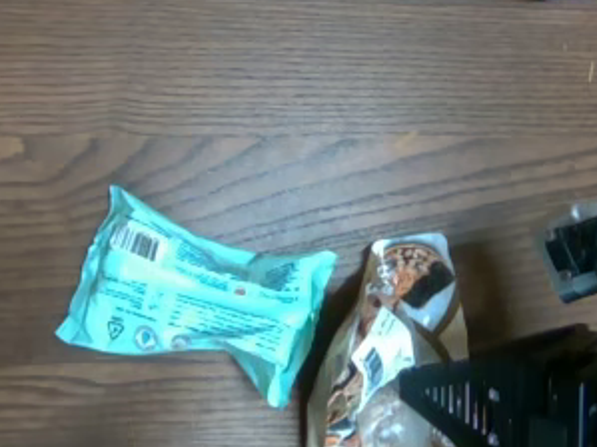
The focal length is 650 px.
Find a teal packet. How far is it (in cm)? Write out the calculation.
Pixel: (178, 294)
Edges: (84, 262), (311, 332)
Size in the image = √((311 − 84)² + (332 − 262)²) = 238 px
Physical size ≈ 12.5 cm
Distance from the camera = focal length × physical size ÷ size in the image = 650 × 12.5 ÷ 238 = 34.1 cm
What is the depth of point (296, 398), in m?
0.364
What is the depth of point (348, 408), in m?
0.334
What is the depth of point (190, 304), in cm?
32.8
